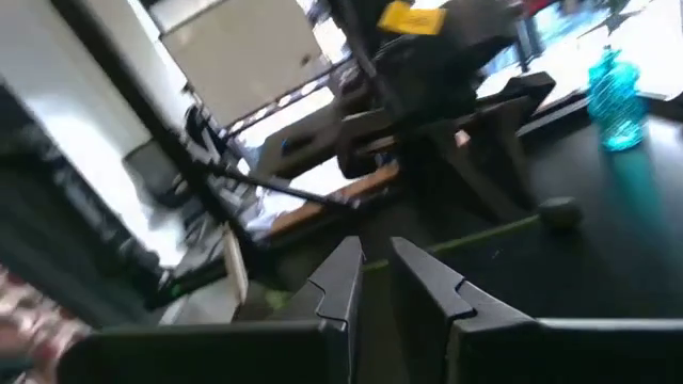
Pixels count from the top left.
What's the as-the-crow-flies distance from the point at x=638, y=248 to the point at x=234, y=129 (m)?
3.330
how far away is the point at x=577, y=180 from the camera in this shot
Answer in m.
0.471
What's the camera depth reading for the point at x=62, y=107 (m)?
2.727
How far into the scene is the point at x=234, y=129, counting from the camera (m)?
3.303
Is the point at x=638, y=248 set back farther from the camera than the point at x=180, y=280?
no
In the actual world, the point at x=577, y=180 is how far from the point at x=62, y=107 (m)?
3.496
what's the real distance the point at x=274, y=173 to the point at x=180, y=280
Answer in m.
0.391
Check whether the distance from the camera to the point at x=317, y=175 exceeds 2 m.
no
